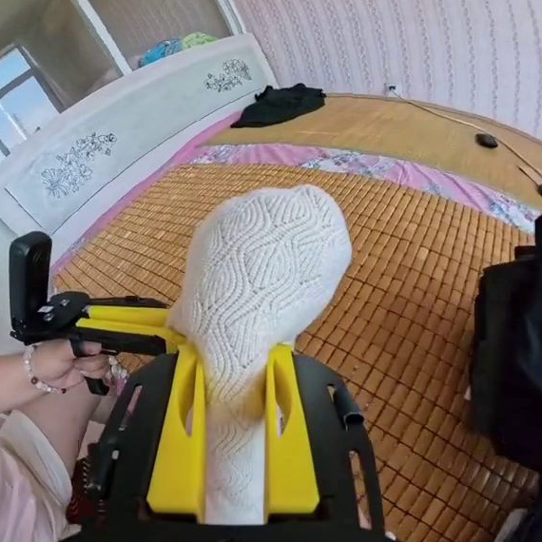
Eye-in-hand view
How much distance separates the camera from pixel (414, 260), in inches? The camera is 23.8 in from pixel (414, 260).
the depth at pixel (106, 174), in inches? Approximately 50.1 in.
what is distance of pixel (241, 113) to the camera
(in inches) About 64.8 in from the camera.
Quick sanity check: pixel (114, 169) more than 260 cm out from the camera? no
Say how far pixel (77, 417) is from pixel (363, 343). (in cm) Around 69.8 cm, point to point.
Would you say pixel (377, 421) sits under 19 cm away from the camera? no
